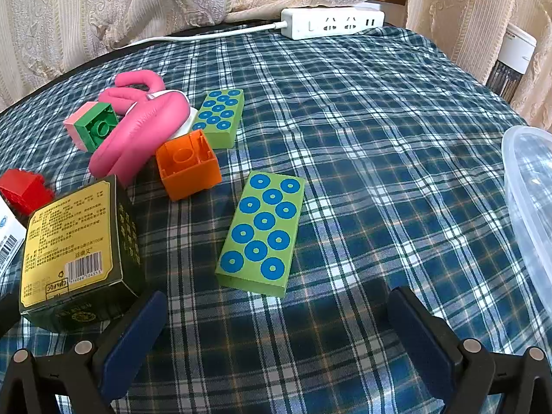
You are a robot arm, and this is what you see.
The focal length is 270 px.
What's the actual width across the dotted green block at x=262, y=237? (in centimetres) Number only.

3.1

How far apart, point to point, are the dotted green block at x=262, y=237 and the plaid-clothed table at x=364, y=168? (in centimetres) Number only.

8.6

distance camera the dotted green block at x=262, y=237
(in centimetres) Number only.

11.8

